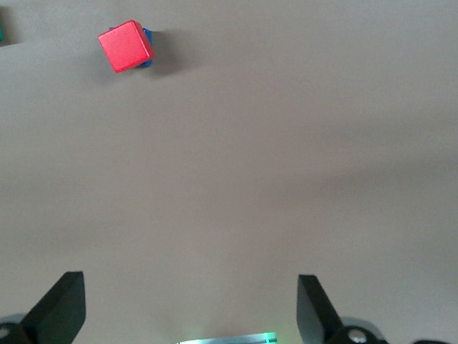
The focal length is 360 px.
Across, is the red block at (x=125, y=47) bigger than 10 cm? No
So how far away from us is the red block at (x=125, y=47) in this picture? 439 mm.
